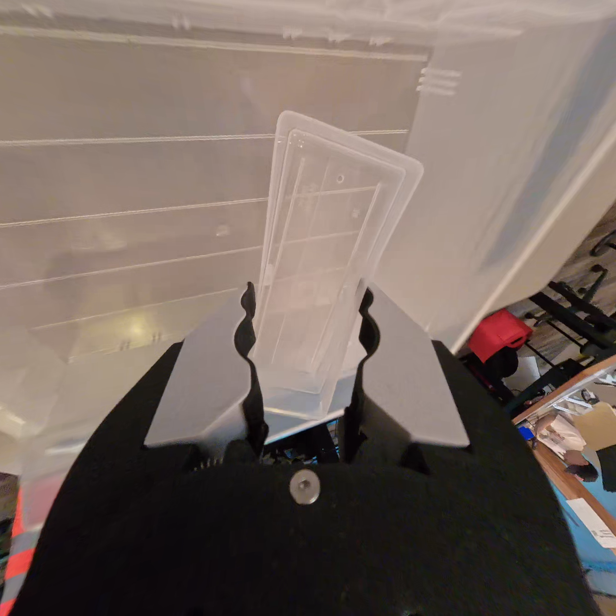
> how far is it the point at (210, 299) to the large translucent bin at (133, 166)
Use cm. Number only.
9.8
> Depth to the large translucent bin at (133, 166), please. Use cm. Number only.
13.2
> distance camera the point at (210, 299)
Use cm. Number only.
20.4
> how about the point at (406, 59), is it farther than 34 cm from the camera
no
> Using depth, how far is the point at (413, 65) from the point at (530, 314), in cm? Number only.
317.7
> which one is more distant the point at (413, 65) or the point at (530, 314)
point at (530, 314)
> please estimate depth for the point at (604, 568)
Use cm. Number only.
361.7
